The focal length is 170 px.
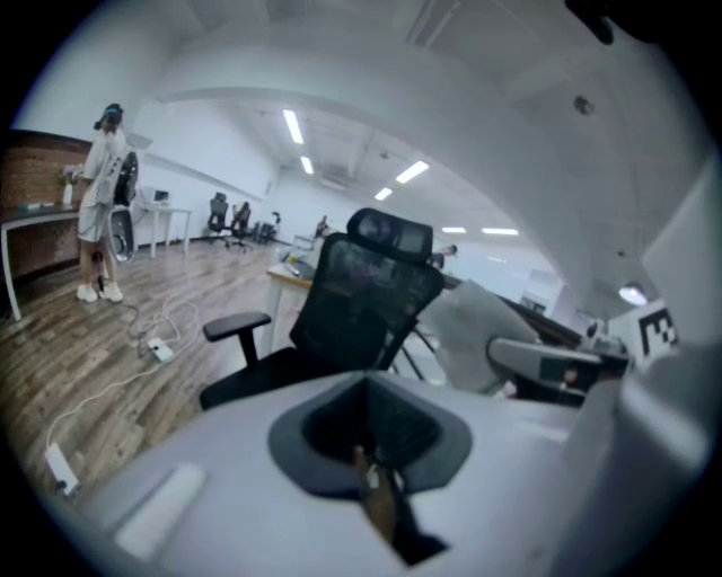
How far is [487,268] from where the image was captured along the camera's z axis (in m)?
4.44

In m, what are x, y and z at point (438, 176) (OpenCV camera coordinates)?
(1.684, -2.524, 3.179)

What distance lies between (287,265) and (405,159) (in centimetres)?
395.8

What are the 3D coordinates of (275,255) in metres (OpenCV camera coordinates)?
(-2.306, -0.902, 4.159)

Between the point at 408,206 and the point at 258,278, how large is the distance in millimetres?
5000

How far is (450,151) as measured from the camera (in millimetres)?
1251

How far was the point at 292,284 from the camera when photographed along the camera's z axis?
28.32 inches

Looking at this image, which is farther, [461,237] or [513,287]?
[461,237]

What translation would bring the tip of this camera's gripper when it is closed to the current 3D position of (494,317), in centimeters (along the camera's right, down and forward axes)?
(12.5, -2.5, 3.5)

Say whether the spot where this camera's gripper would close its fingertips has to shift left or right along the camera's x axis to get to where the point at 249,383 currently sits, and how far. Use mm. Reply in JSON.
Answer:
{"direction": "left", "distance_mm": 385}

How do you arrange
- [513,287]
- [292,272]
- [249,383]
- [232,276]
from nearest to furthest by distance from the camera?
1. [249,383]
2. [292,272]
3. [232,276]
4. [513,287]

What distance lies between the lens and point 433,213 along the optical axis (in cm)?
501.4

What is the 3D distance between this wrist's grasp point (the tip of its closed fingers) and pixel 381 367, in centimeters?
55.0

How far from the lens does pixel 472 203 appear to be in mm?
3552

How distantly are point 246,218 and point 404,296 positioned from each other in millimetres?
4030

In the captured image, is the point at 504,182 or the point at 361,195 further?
the point at 361,195

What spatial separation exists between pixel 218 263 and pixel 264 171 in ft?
11.99

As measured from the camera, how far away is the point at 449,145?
1190 mm

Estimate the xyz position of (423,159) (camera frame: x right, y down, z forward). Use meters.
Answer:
(1.293, -2.765, 2.962)

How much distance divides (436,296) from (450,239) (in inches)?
228.63

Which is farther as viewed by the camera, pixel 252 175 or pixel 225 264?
pixel 252 175

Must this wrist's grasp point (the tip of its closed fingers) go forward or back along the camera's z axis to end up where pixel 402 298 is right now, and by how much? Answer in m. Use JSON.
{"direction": "forward", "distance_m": 0.503}

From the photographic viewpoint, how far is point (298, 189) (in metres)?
5.21

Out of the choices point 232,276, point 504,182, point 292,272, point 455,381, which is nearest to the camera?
point 455,381

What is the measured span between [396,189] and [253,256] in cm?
426.2

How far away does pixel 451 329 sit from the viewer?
175 mm

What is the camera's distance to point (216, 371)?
0.81 metres
